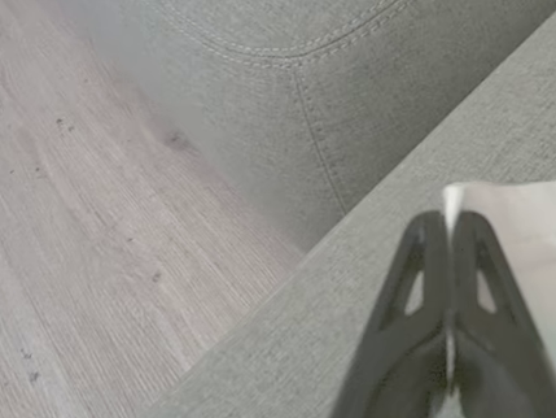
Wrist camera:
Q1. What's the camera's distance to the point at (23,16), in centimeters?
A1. Estimated at 117.4 cm.

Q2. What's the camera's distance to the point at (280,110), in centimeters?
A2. Estimated at 36.1 cm.

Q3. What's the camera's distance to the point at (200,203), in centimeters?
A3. Estimated at 77.7 cm.

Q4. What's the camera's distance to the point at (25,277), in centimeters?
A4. Estimated at 84.2 cm.

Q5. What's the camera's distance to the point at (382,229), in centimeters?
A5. Estimated at 22.3 cm.

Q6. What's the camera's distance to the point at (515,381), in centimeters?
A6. Estimated at 6.9 cm.

